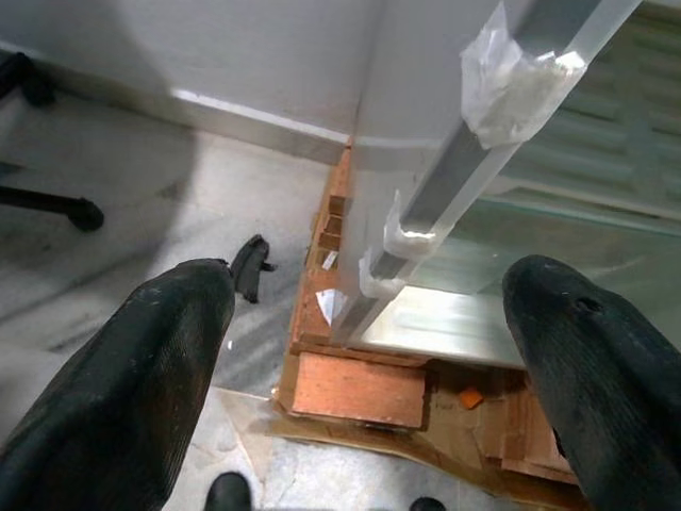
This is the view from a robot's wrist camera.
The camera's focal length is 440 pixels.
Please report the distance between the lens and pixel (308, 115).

784 mm

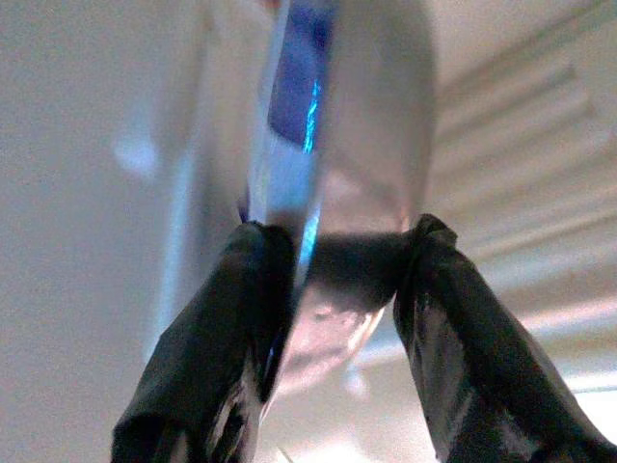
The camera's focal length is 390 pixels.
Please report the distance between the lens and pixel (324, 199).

74 mm

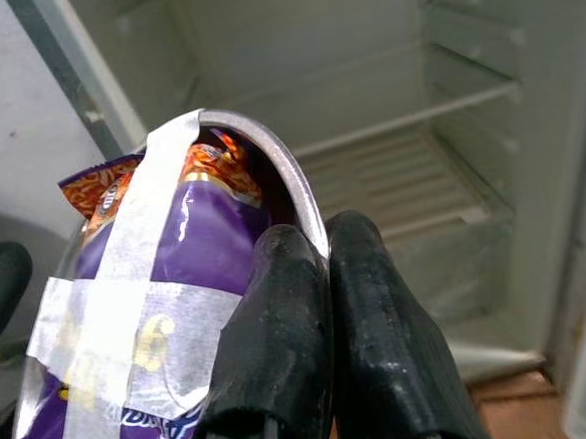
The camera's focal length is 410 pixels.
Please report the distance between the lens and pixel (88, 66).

280 mm

